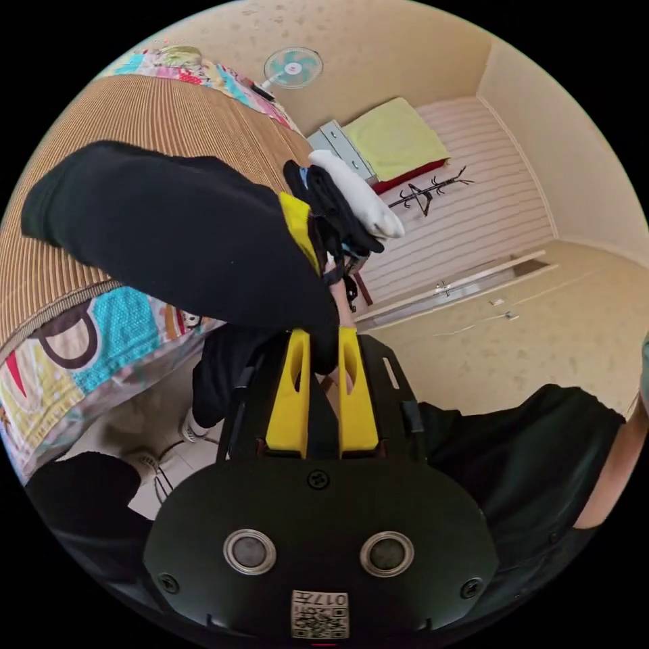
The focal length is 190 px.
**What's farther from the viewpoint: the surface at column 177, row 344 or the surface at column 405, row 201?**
the surface at column 405, row 201

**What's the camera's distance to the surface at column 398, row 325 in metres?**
1.96 m

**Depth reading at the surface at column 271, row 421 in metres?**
0.07 m

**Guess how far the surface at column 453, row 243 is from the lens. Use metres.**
2.31 m

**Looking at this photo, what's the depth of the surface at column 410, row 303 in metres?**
2.01 m

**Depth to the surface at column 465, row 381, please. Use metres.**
0.82 m

